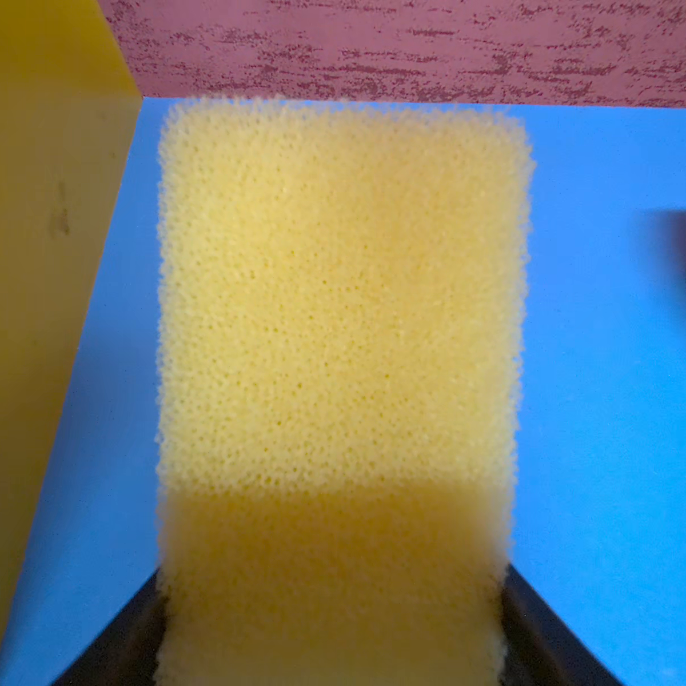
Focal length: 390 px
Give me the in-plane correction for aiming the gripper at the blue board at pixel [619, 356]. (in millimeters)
Jog 94 millimetres to the right and 26 millimetres up.
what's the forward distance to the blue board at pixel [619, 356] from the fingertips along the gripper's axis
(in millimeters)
Looks like 48 millimetres.
